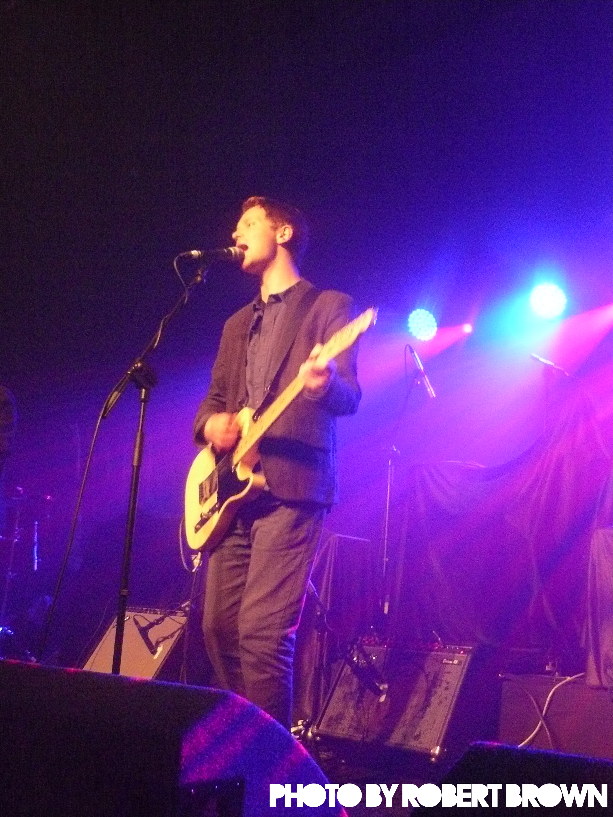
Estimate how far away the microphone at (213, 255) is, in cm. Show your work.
Opposite edges: (176, 256), (244, 253)
True size parallel to the image plane ≈ 21.3 cm
Size in pixels = √((244 − 176)² + (256 − 253)²) = 68 px
Focal length ≈ 920 px
Distance from the camera = focal length × true size ÷ size in pixels = 920 × 21.3 ÷ 68 = 288.2 cm
